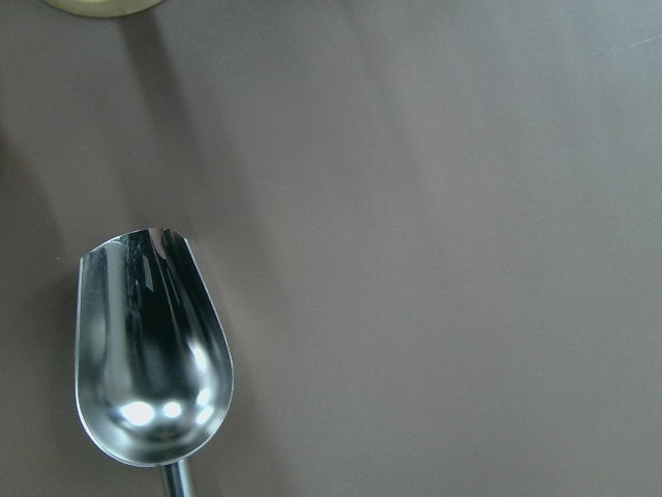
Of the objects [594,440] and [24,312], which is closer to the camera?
[24,312]

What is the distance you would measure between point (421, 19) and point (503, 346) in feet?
0.80

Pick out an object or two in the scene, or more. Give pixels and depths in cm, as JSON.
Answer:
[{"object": "steel scoop", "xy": [149, 361], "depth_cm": 30.8}]

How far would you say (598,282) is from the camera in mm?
355

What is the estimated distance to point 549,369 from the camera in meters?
0.35

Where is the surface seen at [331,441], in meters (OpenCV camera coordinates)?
(-0.001, 0.140, 0.345)

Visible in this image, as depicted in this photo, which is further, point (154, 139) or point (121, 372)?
point (154, 139)

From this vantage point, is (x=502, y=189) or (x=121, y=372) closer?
(x=121, y=372)

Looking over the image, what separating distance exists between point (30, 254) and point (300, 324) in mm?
191

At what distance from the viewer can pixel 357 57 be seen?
13.27 inches

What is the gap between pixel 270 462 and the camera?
0.34 metres

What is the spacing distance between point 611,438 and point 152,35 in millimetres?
443

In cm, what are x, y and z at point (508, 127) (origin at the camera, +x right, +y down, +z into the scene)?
(12.7, -8.6, 34.6)

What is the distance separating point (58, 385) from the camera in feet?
1.08

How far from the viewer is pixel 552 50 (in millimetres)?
346

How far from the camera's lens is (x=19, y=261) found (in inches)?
12.82

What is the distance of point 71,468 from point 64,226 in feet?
0.55

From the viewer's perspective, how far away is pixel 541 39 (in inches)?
13.60
